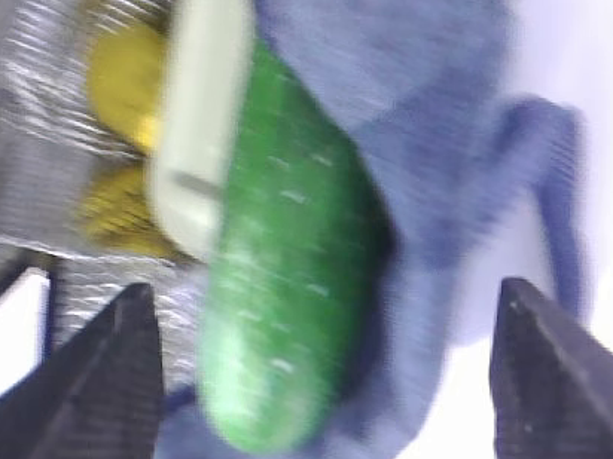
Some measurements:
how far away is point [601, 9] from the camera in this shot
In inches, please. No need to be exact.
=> 9 in
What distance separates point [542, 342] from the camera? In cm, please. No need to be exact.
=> 10 cm
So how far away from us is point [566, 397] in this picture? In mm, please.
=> 89 mm
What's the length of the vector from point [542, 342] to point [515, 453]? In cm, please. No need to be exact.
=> 2 cm
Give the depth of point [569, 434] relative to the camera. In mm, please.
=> 89 mm
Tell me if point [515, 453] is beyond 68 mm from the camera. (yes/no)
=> yes
